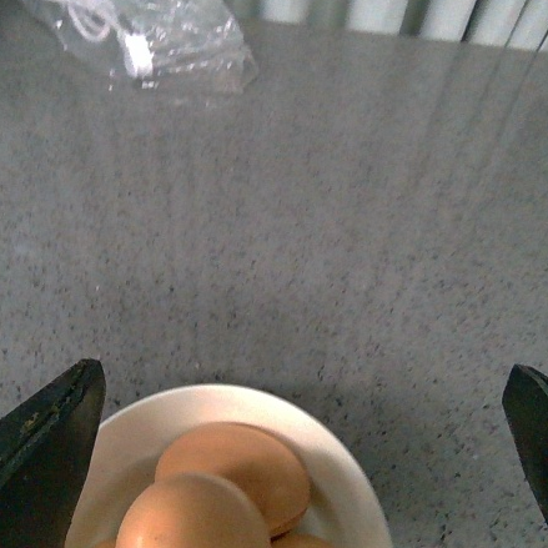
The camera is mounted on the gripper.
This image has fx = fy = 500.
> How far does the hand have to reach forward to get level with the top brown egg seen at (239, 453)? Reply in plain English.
The forward distance from the fingertips along the gripper's pointing direction to the top brown egg seen at (239, 453) is 4.2 centimetres.
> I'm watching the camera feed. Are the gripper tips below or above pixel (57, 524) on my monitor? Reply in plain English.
In the image, the gripper tips are above pixel (57, 524).
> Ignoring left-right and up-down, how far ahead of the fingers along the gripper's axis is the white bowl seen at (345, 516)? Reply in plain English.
Along the tool axis, the white bowl seen at (345, 516) sits beyond the tool tip by 2.9 centimetres.
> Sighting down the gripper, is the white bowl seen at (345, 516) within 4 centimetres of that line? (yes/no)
no
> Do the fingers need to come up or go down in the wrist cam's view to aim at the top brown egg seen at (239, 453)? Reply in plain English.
In the wrist camera frame, the gripper points at the top brown egg seen at (239, 453) by going down.
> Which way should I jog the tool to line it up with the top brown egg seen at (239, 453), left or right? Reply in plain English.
Measured against the claw, the top brown egg seen at (239, 453) lies left.
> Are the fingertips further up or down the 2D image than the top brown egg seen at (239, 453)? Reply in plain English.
The fingertips are further up in the 2D image.
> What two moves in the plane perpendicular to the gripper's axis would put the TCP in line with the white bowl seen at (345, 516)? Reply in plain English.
The alignment correction needed for the white bowl seen at (345, 516) in gripper coordinates is 2.3 centimetres to the right and 8.9 centimetres down.
